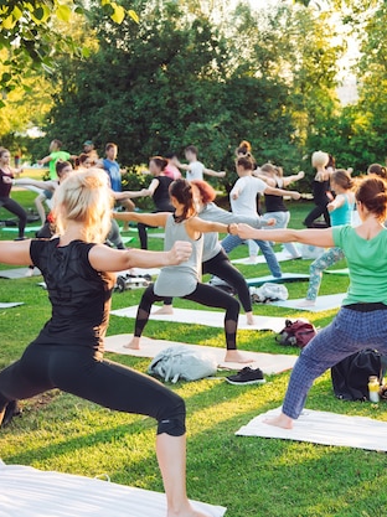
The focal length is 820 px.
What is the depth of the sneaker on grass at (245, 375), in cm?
733.6
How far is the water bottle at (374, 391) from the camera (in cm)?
677.0
